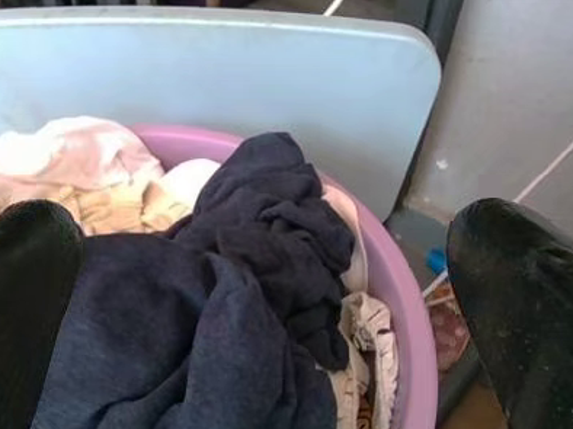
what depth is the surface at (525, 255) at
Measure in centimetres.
It's roughly 8 centimetres from the lens.
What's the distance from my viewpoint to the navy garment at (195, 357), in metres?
Close to 0.22 metres.
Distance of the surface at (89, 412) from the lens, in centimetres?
It's 21 centimetres away.
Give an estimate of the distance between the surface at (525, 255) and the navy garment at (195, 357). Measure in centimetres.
~16 centimetres
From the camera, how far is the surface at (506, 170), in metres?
I'd estimate 0.97 metres.
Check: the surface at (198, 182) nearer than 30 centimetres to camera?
No
